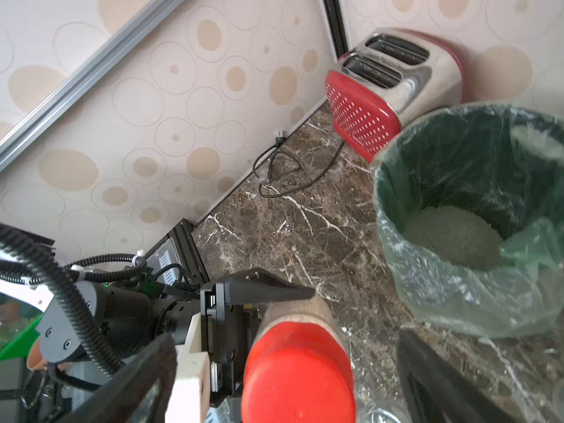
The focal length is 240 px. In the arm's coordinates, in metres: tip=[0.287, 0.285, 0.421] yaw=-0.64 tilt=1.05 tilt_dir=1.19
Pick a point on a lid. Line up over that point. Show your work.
Lid: pixel (296, 374)
Spot straight below the gripper: (324, 349)
Gap right in the image ≈ -0.014 m
Gap up in the image ≈ -0.012 m
Image right, in the arm's axes = (cos(yaw), sin(yaw)) = (cos(-0.64), sin(-0.64)) = (0.802, -0.597)
Image up, in the arm's axes = (-sin(yaw), cos(yaw)) = (0.597, 0.802)
Move = gap right × image right + gap up × image up = -0.014 × (0.802, -0.597) + (-0.012) × (0.597, 0.802) = (-0.018, -0.001) m
New position = tip + move = (0.287, 0.285) + (-0.018, -0.001) = (0.269, 0.284) m
Length of the move = √((-0.018)² + (-0.001)²) = 0.018 m
Already lined up (within 0.02 m)? 0.018 < 0.02, so yes
